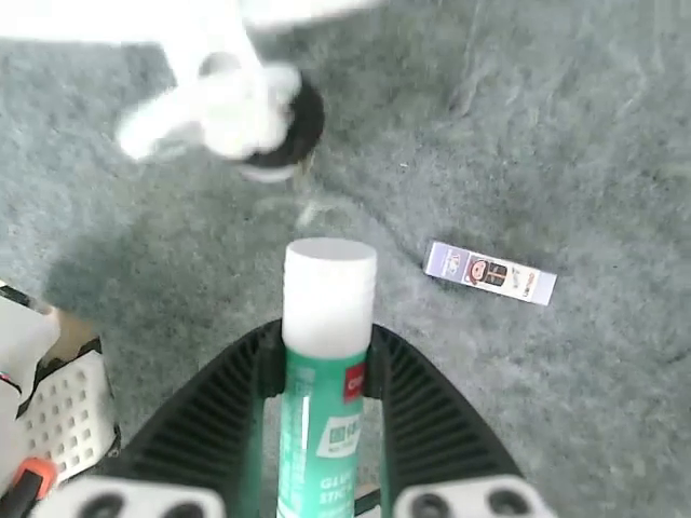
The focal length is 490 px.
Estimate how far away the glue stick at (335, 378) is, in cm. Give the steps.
Real size ≈ 1.9 cm
Endpoints: (286, 377), (363, 380)
Apparent size = sqrt((363 - 286)^2 + (380 - 377)^2) = 77 px
Distance = focal length * real size / apparent size = 490 * 1.9 / 77 = 12.1 cm
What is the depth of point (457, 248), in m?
0.232
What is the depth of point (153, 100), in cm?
23.6
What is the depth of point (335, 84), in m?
0.228
